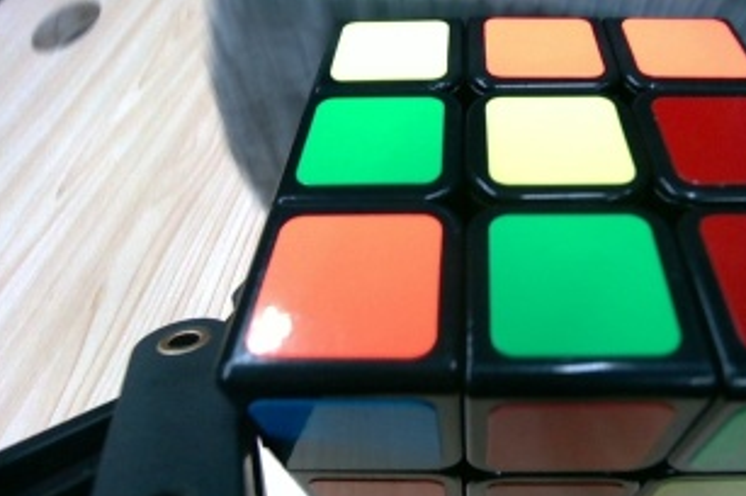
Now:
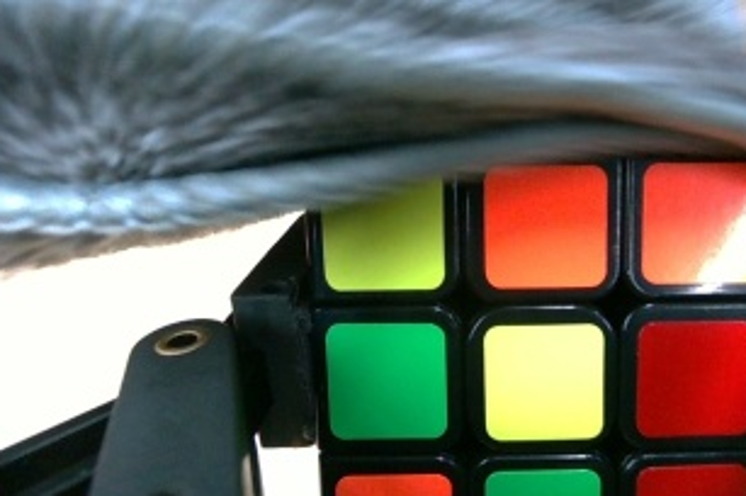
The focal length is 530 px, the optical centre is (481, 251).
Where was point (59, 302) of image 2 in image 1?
[158, 267]
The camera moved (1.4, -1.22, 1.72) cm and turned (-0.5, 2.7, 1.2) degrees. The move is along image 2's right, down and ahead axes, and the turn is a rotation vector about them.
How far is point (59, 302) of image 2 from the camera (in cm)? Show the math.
In image 1: (158, 267)
Lens distortion: small
Corrected for the turn = (158, 267) rotated by (0.5, -2.7, -1.2) degrees = (123, 270)
Parallax in x = 123 - 59 = 64 px
Pixels from centre = 123 - 481 = -358 px
Depth = (focal length * move right - pixels from centre * move ahead) / parallax = (530 * 1.4 - (-358) * 1.72) / 64 = (742 - (-615.76)) / 64 = 1357.76 / 64 = 21.2 cm
